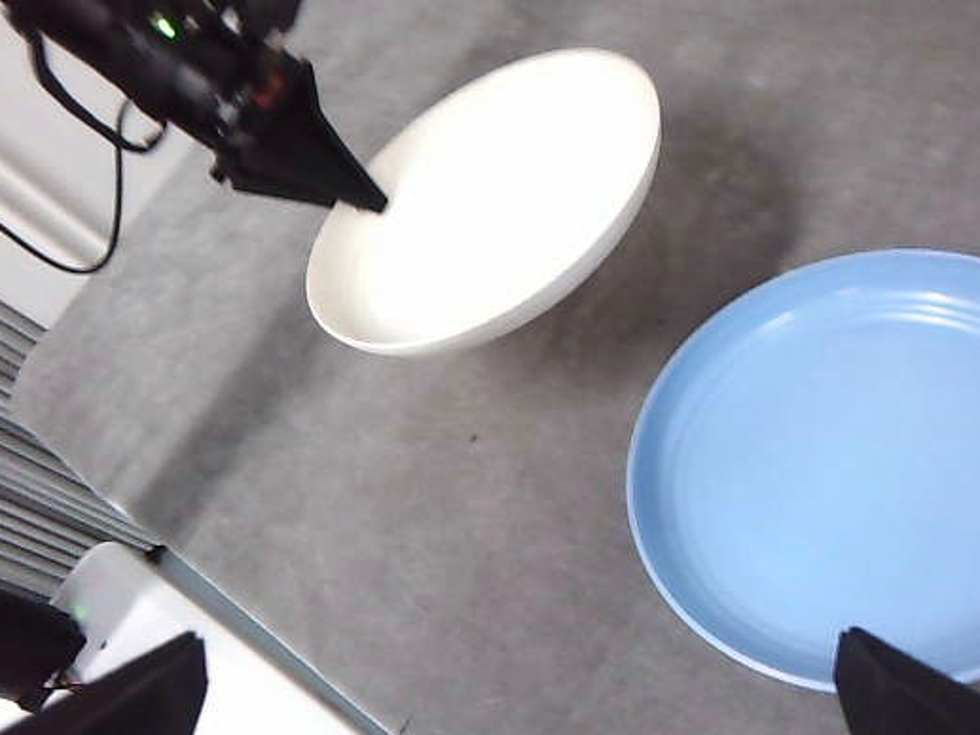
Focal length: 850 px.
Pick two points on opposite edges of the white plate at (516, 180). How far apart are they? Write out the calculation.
Physical size ≈ 18.6 cm
Edges: (337, 338), (645, 74)
Size in the image = √((645 − 337)² + (338 − 74)²) = 406 px
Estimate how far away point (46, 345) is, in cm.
74.6
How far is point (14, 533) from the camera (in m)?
1.38
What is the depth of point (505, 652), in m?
0.41
